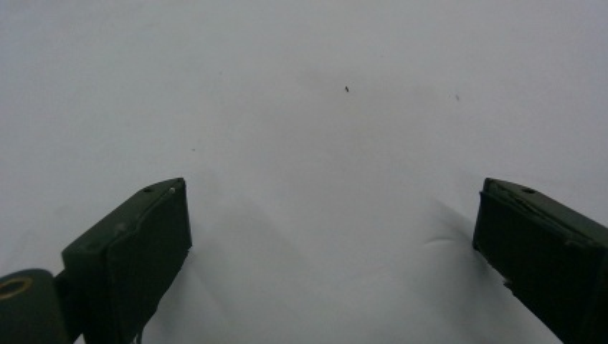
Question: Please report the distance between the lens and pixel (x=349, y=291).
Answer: Approx. 0.095 m

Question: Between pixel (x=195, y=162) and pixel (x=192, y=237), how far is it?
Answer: Approx. 0.029 m

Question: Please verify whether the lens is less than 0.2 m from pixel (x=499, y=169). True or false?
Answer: True

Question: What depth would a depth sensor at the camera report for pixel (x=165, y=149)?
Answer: Approx. 0.120 m

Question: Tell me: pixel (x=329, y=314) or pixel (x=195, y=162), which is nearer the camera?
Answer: Pixel (x=329, y=314)

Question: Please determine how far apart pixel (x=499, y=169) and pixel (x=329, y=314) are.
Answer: Approx. 0.079 m

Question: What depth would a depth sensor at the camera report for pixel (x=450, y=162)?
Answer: Approx. 0.114 m

